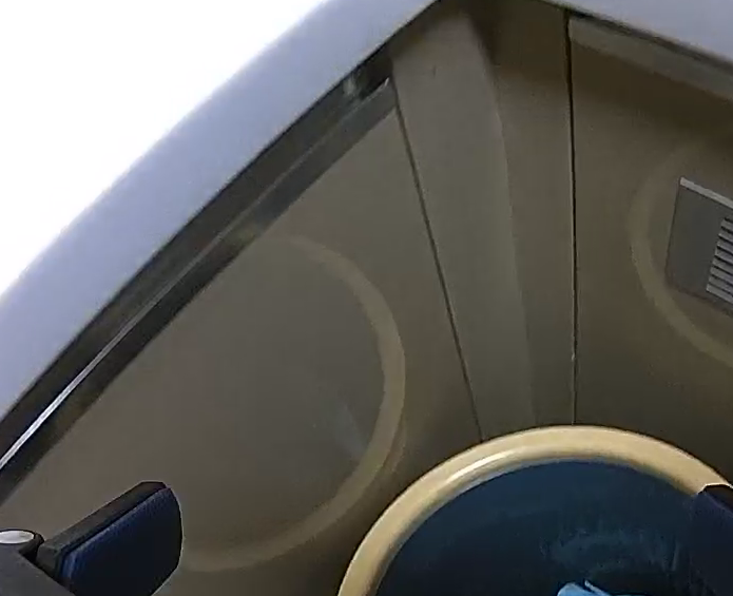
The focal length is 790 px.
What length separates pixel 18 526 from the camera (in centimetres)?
28.0

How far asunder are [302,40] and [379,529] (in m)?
0.342

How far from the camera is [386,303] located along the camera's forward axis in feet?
1.364

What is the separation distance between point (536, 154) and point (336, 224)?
136mm

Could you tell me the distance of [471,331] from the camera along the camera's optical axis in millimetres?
517

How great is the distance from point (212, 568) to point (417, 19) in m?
0.291

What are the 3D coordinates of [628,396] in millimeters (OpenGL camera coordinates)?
(192, -73, -554)

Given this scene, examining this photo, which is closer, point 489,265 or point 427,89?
point 427,89

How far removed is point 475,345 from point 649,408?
14.5cm

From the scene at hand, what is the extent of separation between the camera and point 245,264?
1.049 ft

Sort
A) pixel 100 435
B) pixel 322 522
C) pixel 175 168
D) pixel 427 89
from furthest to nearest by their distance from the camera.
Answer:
pixel 322 522, pixel 427 89, pixel 100 435, pixel 175 168

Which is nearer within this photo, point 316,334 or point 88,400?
point 88,400

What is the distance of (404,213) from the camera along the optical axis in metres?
0.390

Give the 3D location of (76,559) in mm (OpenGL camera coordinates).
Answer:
(-44, -38, -106)

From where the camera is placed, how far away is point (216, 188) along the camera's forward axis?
0.276 metres

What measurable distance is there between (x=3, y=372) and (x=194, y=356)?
0.096 metres

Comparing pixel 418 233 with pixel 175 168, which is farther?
pixel 418 233

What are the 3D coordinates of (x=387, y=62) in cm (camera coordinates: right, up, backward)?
(0.8, 10.2, -33.0)

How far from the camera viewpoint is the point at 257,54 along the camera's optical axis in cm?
26.3

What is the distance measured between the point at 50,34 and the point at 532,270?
337 mm

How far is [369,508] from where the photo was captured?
511mm

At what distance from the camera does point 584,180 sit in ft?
1.346

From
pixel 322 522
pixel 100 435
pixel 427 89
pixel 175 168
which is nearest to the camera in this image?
pixel 175 168
